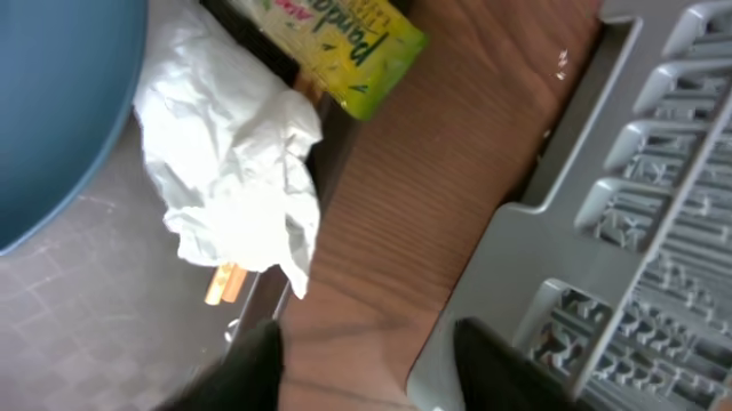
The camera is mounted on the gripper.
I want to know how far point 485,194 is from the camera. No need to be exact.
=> approx. 27 cm
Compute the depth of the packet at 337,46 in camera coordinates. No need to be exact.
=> approx. 17 cm
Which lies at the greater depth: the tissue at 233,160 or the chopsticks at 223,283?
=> the chopsticks
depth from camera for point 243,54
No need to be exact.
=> approx. 16 cm
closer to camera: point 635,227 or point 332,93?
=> point 332,93
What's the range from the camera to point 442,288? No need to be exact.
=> approx. 27 cm
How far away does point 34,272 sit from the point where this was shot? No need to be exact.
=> approx. 15 cm
